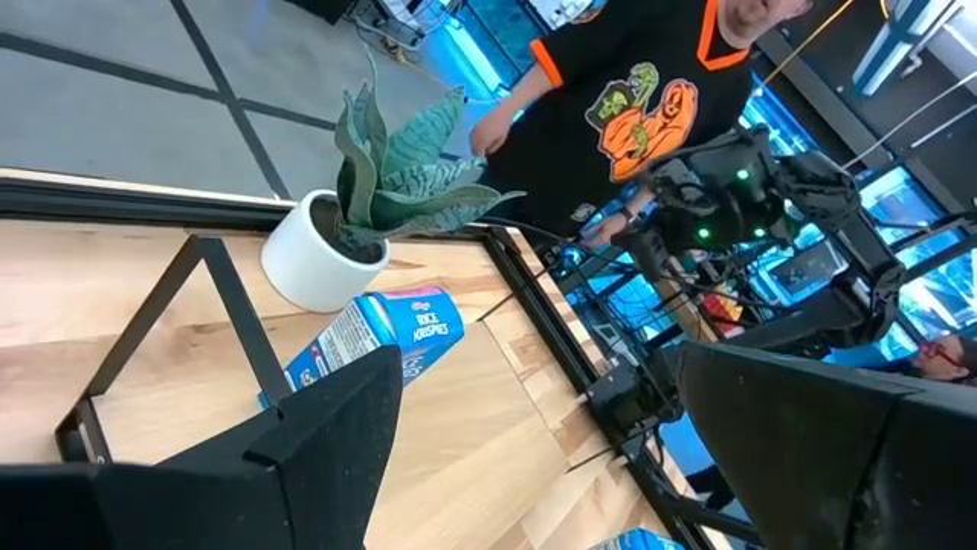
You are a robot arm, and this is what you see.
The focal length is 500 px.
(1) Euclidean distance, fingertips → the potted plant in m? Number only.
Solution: 0.310
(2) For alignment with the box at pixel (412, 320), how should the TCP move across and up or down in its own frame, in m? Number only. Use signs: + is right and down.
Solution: [-0.057, 0.064]
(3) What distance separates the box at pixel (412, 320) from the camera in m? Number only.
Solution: 0.285
